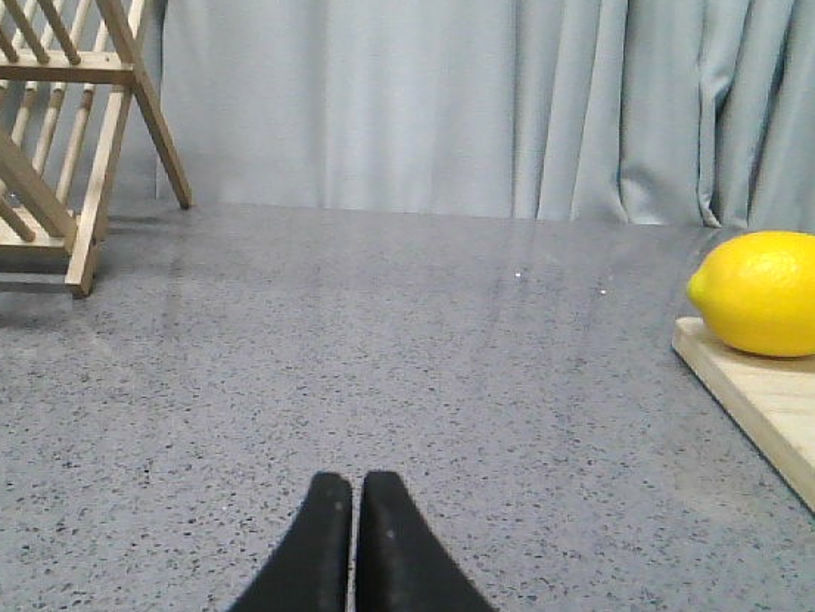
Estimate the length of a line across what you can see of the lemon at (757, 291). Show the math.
Actual size ≈ 6.1 cm
Edges: (757, 232), (757, 353)
Size in pixels = 353 - 232 = 121 px
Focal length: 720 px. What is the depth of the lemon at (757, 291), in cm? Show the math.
Depth = focal length · actual size / size in pixels = 720 · 6.1 / 121 = 36.3 cm
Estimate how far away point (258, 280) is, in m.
0.527
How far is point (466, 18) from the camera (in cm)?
69.0
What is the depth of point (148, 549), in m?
0.249
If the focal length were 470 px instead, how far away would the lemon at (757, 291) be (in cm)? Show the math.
Depth = focal length · actual size / size in pixels = 470 · 6.1 / 121 = 23.7 cm
